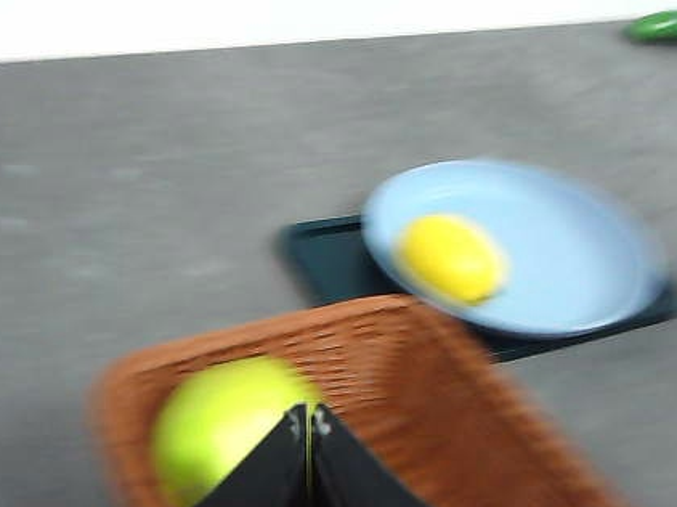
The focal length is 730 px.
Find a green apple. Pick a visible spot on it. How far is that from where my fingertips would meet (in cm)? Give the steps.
Where the fingertips would meet: at (308, 428), depth ≈ 13.3 cm
Green apple: at (225, 427), depth ≈ 30.8 cm
Forward = object depth - fingertip depth = 30.8 - 13.3 = 17.5 cm
Right of the fingertips ≈ -3.5 cm
Down from the fingertips ≈ 3.5 cm
Distance = √(forward² + right² + down²) = √(17.5² + (-3.5)² + 3.5²) = 18.2 cm
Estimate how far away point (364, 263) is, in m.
0.542
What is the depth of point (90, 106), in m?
0.680
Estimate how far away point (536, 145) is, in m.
0.729
